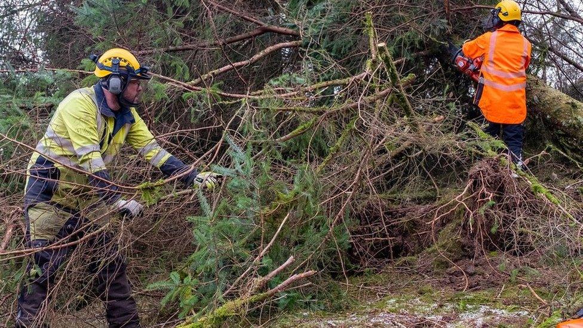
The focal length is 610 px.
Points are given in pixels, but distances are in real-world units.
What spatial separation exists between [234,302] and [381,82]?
7.20 ft

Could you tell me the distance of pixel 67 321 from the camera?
4.16 meters

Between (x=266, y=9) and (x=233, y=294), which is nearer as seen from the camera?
(x=233, y=294)

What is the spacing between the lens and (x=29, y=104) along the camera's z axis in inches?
203

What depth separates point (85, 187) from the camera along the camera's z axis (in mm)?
4039

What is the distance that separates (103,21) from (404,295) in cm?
373

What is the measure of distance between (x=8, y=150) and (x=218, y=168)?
2060mm

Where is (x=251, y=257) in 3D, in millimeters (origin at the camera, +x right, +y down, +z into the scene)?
(-250, 587, 3854)

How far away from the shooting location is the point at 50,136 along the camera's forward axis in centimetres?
409

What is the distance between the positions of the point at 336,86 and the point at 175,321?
241cm

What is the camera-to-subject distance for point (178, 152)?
5051mm

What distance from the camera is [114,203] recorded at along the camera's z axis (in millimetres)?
3975

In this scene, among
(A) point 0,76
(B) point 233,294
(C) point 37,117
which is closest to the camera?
(B) point 233,294

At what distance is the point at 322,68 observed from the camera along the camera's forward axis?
17.5 ft

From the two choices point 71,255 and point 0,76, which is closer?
point 71,255

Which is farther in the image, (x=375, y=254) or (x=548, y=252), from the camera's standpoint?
(x=375, y=254)

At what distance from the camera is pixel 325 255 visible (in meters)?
4.37

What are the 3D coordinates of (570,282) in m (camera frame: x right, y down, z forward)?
(1.76, 0.75, 3.87)

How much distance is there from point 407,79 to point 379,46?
398 millimetres

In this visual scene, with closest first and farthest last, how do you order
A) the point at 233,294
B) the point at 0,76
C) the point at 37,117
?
the point at 233,294
the point at 37,117
the point at 0,76

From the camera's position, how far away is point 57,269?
4.02 meters

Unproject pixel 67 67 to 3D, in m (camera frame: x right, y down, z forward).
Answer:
(-2.37, -1.02, 6.48)

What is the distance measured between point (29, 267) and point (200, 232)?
1209mm
